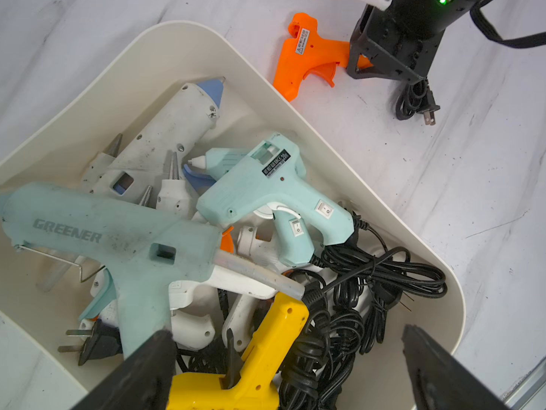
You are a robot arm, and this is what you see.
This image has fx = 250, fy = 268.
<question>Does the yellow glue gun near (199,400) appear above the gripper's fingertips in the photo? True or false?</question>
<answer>false</answer>
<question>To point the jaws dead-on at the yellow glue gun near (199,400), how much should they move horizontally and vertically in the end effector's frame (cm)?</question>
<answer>left 5.7 cm and down 11.1 cm</answer>
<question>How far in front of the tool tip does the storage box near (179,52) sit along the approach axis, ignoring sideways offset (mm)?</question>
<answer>200 mm</answer>
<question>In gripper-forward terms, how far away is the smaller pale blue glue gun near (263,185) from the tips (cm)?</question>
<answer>12.0 cm</answer>
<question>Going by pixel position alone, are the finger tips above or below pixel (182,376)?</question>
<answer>above</answer>
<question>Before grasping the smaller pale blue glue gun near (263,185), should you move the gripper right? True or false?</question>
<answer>false</answer>
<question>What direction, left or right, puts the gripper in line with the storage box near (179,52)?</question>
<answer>left</answer>
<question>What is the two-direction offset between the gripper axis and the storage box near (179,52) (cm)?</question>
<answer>left 9.3 cm and up 9.4 cm</answer>
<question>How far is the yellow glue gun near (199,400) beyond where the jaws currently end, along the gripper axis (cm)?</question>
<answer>3.4 cm</answer>
